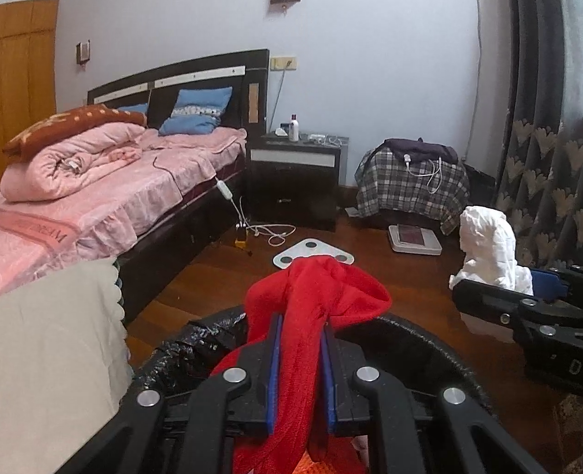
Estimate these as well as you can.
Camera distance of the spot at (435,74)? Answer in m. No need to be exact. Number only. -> 1.3
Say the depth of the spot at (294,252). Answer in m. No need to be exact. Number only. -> 1.3
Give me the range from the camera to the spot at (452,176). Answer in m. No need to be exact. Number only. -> 1.3
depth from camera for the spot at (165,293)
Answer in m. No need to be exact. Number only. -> 1.1
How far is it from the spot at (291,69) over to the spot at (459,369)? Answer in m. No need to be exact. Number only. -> 1.7
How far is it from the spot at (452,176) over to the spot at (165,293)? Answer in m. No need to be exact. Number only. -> 1.5
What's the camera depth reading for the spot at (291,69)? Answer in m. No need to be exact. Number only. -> 1.5
